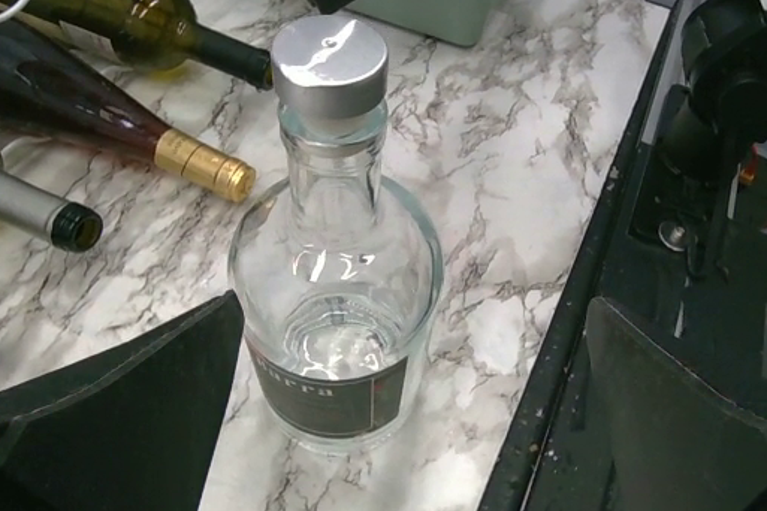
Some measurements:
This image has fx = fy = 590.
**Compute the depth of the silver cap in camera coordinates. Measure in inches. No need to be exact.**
6

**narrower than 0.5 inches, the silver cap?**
nope

